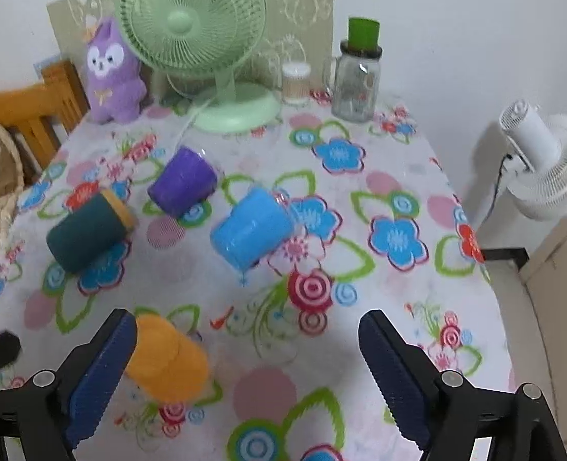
sensor-to-spot at pixel x=197, y=245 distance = 14.3 inches
the spot at pixel x=341, y=332 z-depth = 11.8 inches
the spot at pixel x=349, y=42 z distance from camera = 17.4 inches
which farther the spot at pixel x=509, y=207 or the spot at pixel x=415, y=254 = The spot at pixel x=509, y=207
straight-line distance the spot at pixel x=349, y=42 to the spot at pixel x=415, y=254 = 13.7 inches
the spot at pixel x=128, y=403 observed depth = 9.5 inches
the spot at pixel x=49, y=159 to the spot at pixel x=197, y=245 straight line = 25.8 inches
the spot at pixel x=341, y=332 to the spot at pixel x=509, y=207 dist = 40.8 inches
